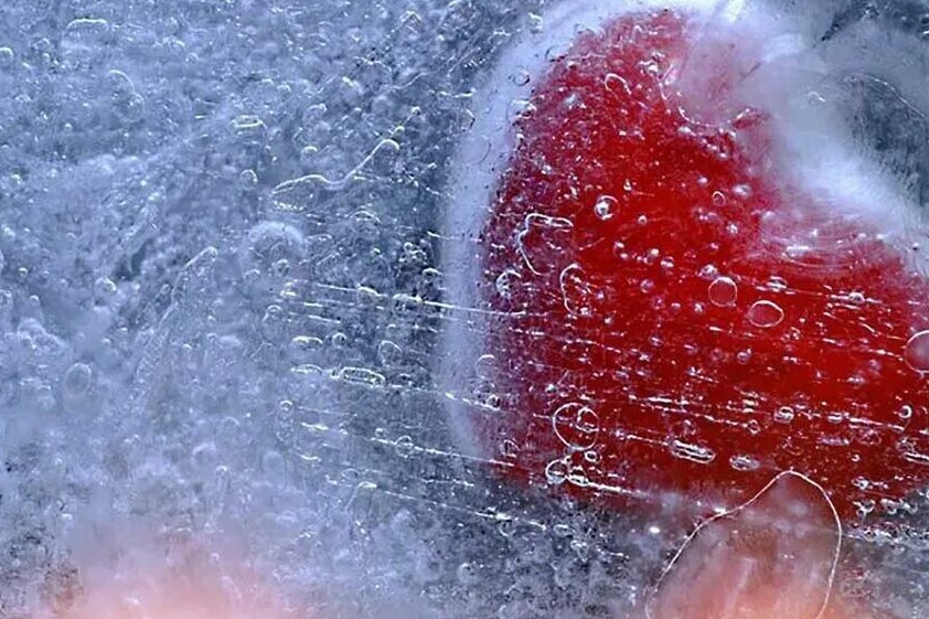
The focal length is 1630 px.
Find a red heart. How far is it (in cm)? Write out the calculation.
Location: (696, 276)
Edges: (518, 53), (878, 502)
Apparent size = sqrt((878 - 518)^2 + (502 - 53)^2) = 576 px
True size ≈ 4.8 cm
Distance = focal length * true size / apparent size = 1630 * 4.8 / 576 = 13.6 cm
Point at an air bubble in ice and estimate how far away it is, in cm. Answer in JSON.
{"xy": [750, 574], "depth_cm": 13.7}
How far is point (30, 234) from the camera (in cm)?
14.0
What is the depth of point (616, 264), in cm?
13.7
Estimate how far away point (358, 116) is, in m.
0.140
